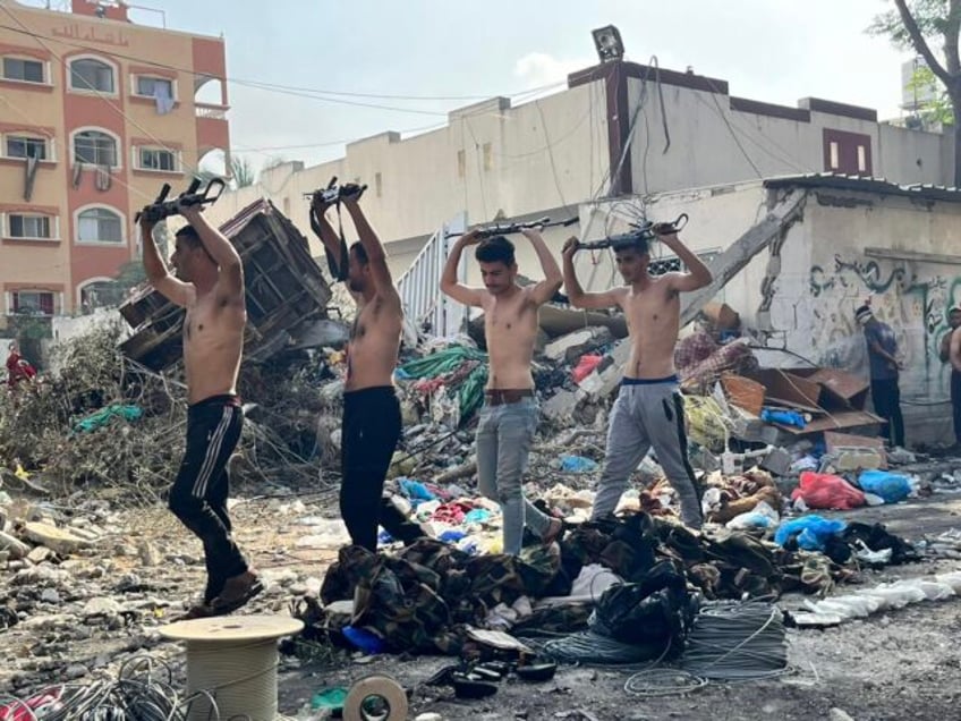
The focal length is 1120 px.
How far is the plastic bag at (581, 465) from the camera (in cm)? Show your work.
Edges: (560, 462), (598, 466)
Actual span: about 39.8 cm
Span in the image = sqrt((598 - 560)^2 + (466 - 462)^2) = 38 px
Depth = focal length * actual span / span in the image = 1120 * 39.8 / 38 = 1173.1 cm
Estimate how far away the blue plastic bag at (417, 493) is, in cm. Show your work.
Edges: (397, 480), (436, 499)
Actual span: about 40.7 cm
Span in the image = sqrt((436 - 397)^2 + (499 - 480)^2) = 43 px
Depth = focal length * actual span / span in the image = 1120 * 40.7 / 43 = 1060.1 cm
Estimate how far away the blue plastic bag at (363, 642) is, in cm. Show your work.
Edges: (342, 629), (385, 651)
Actual span: about 21.2 cm
Span in the image = sqrt((385 - 342)^2 + (651 - 629)^2) = 48 px
Depth = focal length * actual span / span in the image = 1120 * 21.2 / 48 = 494.7 cm
